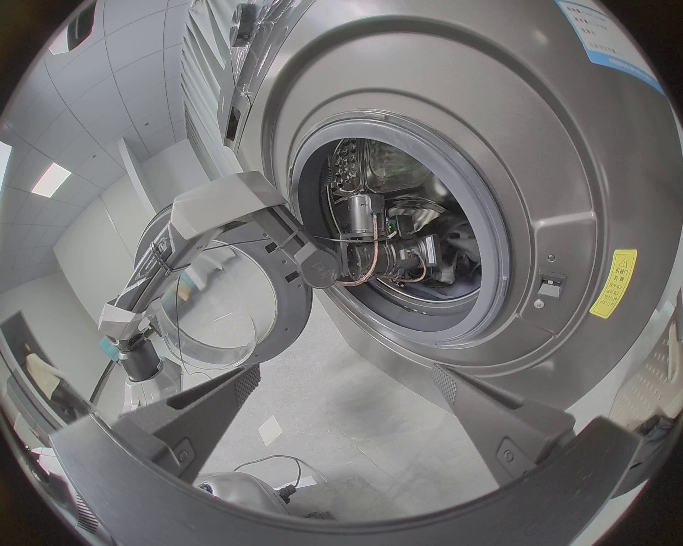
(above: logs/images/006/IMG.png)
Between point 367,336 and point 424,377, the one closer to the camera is point 424,377.
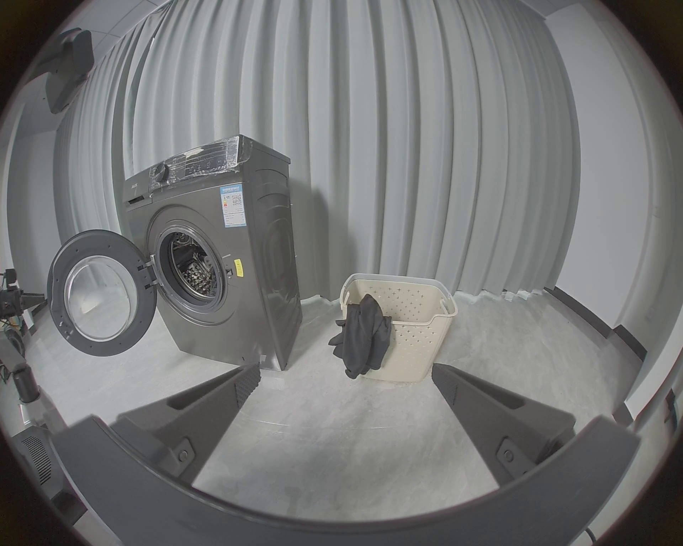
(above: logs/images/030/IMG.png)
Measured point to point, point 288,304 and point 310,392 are 376mm apart.
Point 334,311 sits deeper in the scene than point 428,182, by 209mm.
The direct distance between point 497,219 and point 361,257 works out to 934mm.
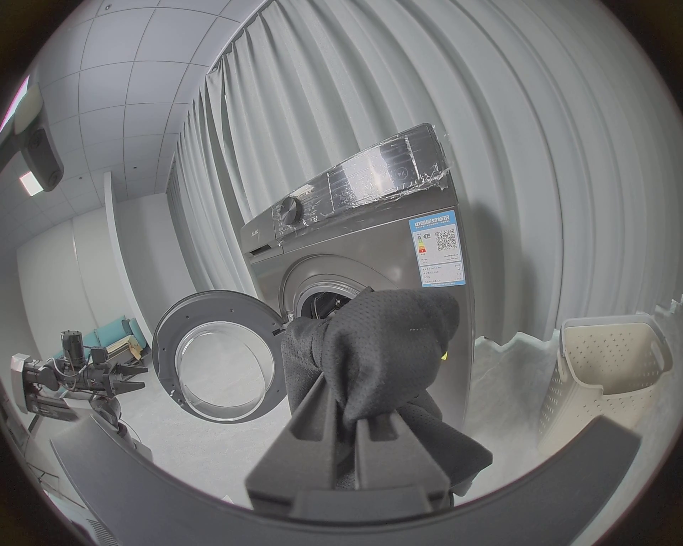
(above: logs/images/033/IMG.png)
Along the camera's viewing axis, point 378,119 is 683mm out.
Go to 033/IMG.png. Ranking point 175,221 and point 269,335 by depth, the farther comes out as point 175,221.
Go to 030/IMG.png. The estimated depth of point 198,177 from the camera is 392mm.
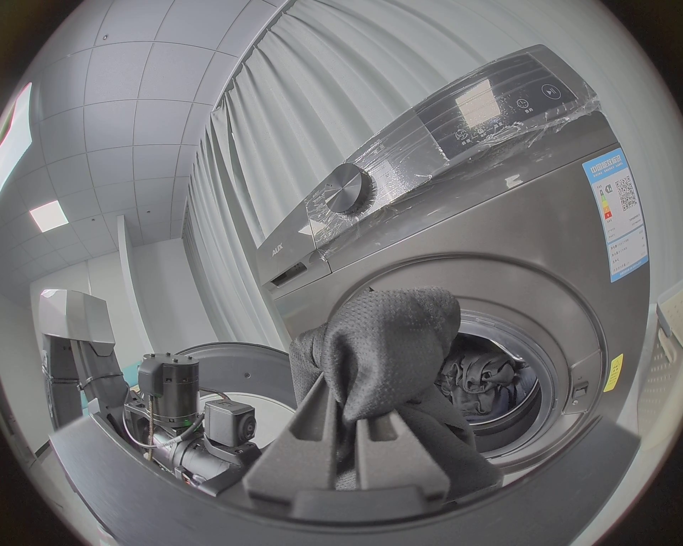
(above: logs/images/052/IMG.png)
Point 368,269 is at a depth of 230mm.
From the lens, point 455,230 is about 158mm away.
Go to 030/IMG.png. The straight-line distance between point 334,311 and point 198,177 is 956mm.
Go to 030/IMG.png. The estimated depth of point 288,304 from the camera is 784mm.
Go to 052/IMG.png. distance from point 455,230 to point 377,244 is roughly 86mm
